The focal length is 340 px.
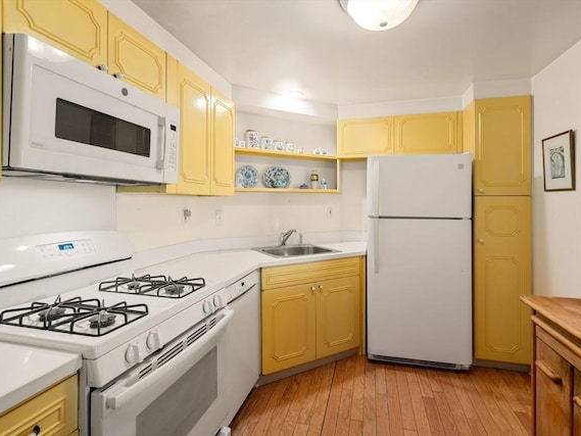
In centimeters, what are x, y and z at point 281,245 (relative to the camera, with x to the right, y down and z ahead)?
(-8, 24, 300)

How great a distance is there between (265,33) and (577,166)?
197cm

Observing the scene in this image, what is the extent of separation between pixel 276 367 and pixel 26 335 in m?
1.65

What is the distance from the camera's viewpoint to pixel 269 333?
2254 mm

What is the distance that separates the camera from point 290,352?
2.36m

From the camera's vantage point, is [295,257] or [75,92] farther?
[295,257]

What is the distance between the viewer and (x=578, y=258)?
79.1 inches

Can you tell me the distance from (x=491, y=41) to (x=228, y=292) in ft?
6.67

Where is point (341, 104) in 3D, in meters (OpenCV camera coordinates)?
(0.46, -1.03, 3.08)

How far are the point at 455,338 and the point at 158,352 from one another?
85.2 inches

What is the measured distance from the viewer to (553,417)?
1302 millimetres

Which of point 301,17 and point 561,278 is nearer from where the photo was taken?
point 301,17

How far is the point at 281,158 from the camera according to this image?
307cm

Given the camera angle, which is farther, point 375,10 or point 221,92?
point 221,92

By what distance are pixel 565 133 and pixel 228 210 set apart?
2350 mm

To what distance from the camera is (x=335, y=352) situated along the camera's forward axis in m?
2.61

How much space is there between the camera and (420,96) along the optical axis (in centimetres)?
286

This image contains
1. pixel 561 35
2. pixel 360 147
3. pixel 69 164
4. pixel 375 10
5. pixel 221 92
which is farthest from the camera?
pixel 360 147

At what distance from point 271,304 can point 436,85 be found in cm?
206

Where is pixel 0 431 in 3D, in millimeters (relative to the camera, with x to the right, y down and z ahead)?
(-602, 443, 703)

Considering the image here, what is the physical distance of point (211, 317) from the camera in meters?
1.52

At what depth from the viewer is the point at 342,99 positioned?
295cm

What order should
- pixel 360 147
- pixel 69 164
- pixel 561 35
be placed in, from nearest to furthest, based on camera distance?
pixel 69 164, pixel 561 35, pixel 360 147
